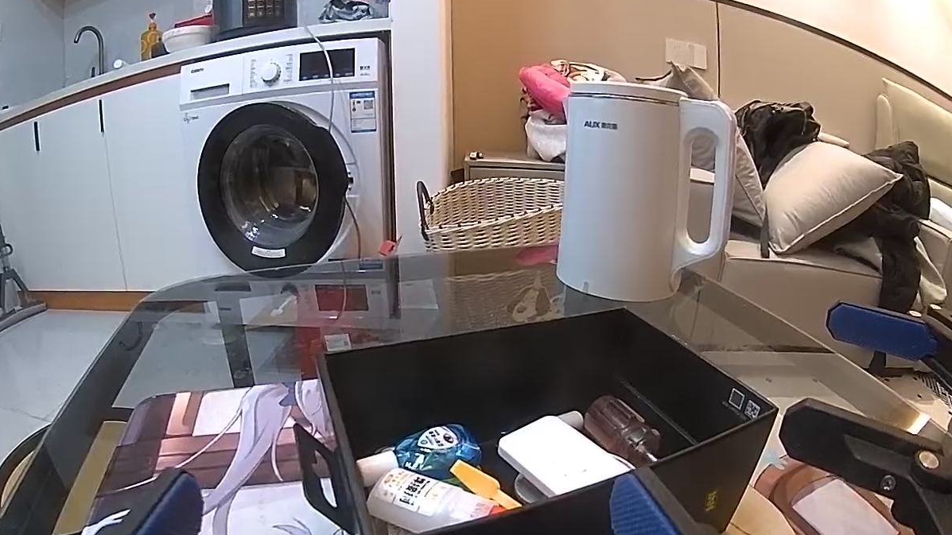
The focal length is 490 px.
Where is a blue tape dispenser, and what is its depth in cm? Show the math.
Position in the image: (440, 443)
Opposite edges: (404, 438), (480, 462)
Size in pixels = √((480 − 404)² + (462 − 438)²) = 80 px
Actual size ≈ 3.7 cm
Depth = focal length × actual size / size in pixels = 490 × 3.7 / 80 = 22.7 cm
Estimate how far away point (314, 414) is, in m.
0.306
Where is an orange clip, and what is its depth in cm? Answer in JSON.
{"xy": [479, 485], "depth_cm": 19.0}
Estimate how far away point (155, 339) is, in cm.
46.7
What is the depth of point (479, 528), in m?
0.128
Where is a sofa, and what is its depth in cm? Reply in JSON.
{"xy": [785, 285], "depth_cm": 96.0}
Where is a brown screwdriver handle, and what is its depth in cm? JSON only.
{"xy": [627, 429], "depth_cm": 23.7}
